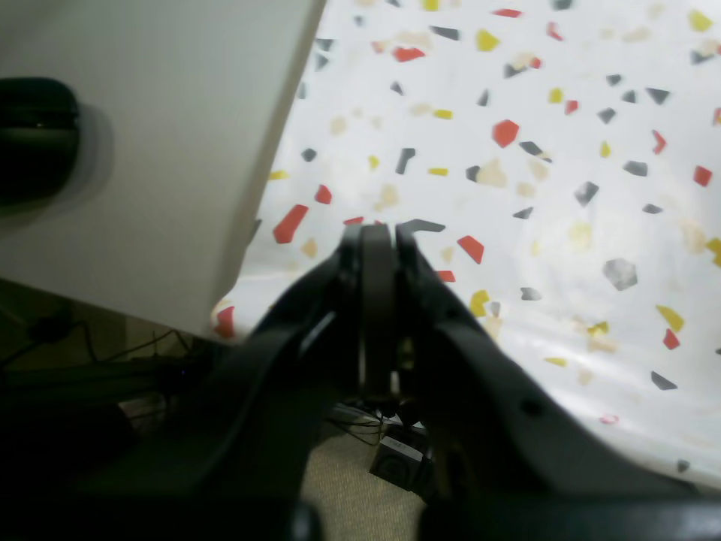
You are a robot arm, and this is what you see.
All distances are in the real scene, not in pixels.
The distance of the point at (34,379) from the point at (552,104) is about 623 millimetres.
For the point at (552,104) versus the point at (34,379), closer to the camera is the point at (552,104).
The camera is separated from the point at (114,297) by 216 millimetres.
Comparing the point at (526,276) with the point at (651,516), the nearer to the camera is the point at (651,516).
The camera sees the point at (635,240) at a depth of 180 millimetres.
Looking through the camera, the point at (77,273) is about 220 millimetres away.
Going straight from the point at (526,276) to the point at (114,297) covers 207 millimetres.
